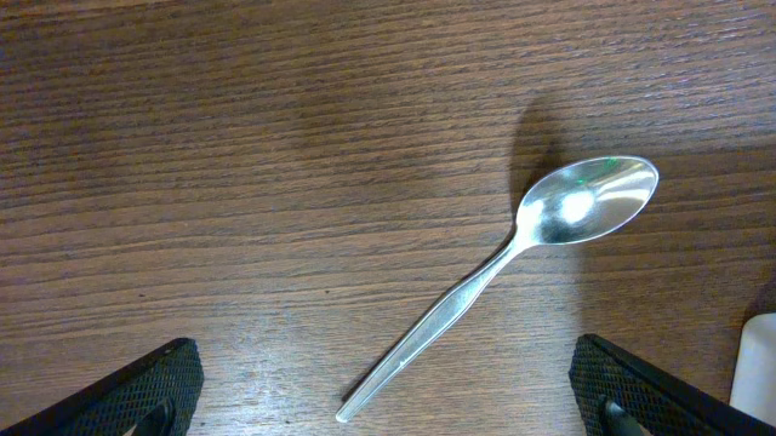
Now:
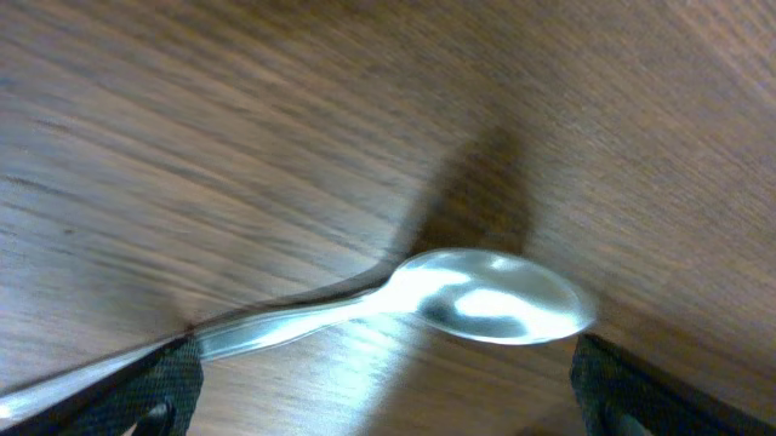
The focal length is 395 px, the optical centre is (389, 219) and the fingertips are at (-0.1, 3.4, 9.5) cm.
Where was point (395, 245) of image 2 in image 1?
[508, 205]
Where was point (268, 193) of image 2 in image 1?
[410, 216]
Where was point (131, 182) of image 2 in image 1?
[340, 250]
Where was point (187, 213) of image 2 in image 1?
[374, 252]
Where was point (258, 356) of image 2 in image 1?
[465, 326]
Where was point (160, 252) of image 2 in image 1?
[373, 282]
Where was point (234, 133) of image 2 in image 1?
[374, 194]
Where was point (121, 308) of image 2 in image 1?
[372, 326]
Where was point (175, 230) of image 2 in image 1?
[374, 265]
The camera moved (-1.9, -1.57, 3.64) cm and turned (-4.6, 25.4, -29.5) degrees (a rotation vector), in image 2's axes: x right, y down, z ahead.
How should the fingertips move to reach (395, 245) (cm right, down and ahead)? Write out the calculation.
Match in image 1: (508, 205)
Lens distortion: small
With the camera's turn undone = (508, 205) rotated by (4.6, -25.4, 29.5) degrees = (336, 190)
Shift in x = 336 − 395 = -59 px
Pixels from centre = 336 − 389 = -53 px
Depth = (focal length × move right − pixels from centre × move ahead) / shift = (395 × (-1.9) − (-53) × 3.64) / (-59) = (-750.5 − (-192.92)) / (-59) = -557.58 / (-59) = 9.5 cm
Right of the camera = (x − centre x) × depth / focal length = (395 − 389) × 9.5 / 395 = 0.1 cm
Down from the camera = (y − centre y) × depth / focal length = (245 − 219) × 9.5 / 395 = 0.6 cm
From the fingertips = (right, down, depth) − fingertips = (0.1, 0.6, 9.5) − (-0.1, 3.4, 9.5) = (0.2, -2.8, 0.0) cm
Between the fingers? no
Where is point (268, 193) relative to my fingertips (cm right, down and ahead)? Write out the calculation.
Match in image 1: (410, 216)
Lens distortion: small
With the camera's turn undone = (410, 216) rotated by (4.6, -25.4, 29.5) degrees = (242, 148)
Shift in y = 148 − 193 = -45 px
Pixels from centre = 148 − 219 = -71 px
Depth = (focal length × move down − pixels from centre × move ahead) / shift = (395 × (-1.57) − (-71) × 3.64) / (-45) = (-620.15 − (-258.44)) / (-45) = -361.71 / (-45) = 8.0 cm
Right of the camera = (x − centre x) × depth / focal length = (268 − 389) × 8.0 / 395 = -2.5 cm
Down from the camera = (y − centre y) × depth / focal length = (193 − 219) × 8.0 / 395 = -0.5 cm
From the fingertips = (right, down, depth) − fingertips = (-2.5, -0.5, 8.0) − (-0.1, 3.4, 9.5) = (-2.4, -3.9, -1.5) cm
Between the fingers? no
